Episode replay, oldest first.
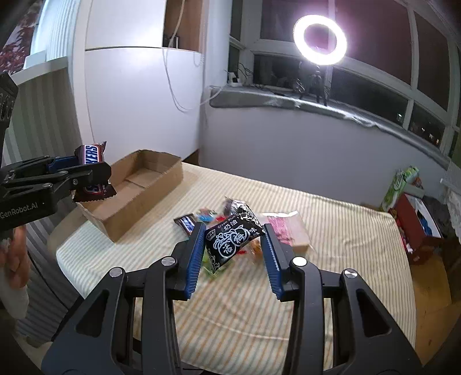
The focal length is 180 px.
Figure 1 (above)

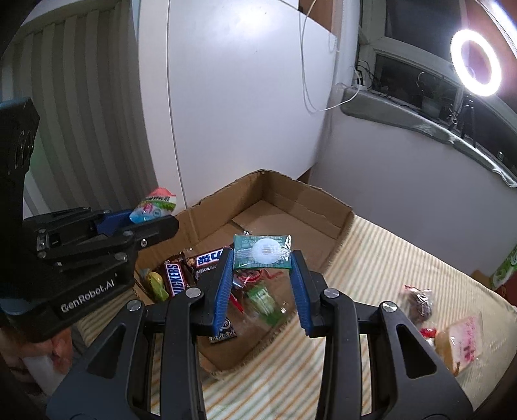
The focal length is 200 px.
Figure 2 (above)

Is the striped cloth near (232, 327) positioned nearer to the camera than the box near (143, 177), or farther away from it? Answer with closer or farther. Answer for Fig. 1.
closer

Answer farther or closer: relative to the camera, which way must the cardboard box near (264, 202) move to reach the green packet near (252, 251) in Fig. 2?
closer

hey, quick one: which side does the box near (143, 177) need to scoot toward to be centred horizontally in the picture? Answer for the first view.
right

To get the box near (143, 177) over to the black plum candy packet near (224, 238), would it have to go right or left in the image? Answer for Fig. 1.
right

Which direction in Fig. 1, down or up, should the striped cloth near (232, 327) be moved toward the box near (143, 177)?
up

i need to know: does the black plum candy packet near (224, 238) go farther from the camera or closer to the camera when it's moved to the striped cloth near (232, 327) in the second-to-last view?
farther

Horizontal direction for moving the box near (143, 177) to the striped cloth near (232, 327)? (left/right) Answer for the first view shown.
right

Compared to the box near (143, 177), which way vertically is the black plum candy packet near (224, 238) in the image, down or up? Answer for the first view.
down

